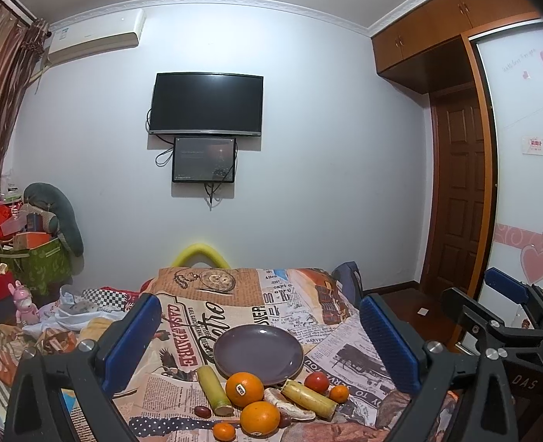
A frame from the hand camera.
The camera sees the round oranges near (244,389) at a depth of 31.3 cm.
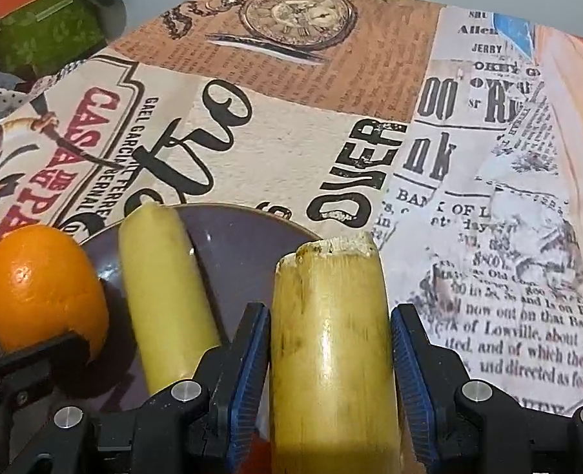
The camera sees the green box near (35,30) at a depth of 102.6 cm.
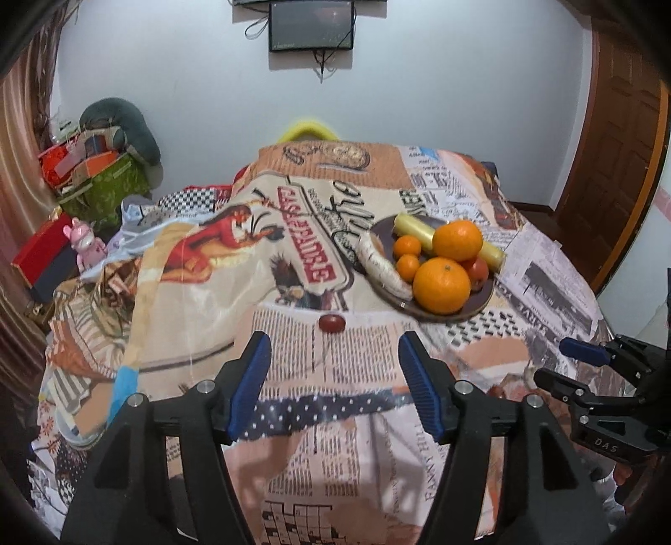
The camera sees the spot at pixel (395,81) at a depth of 106.5 cm.
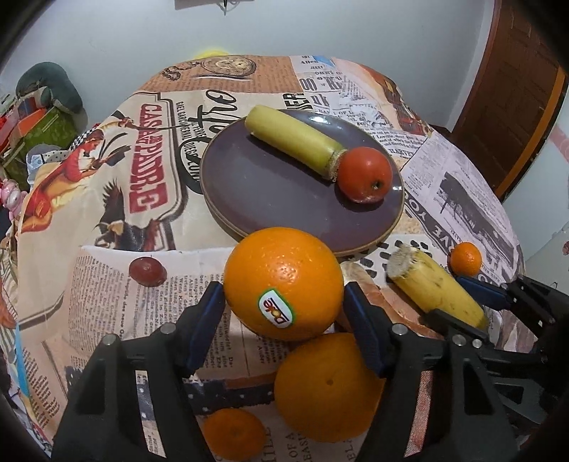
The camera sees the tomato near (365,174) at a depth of 16.1 cm.
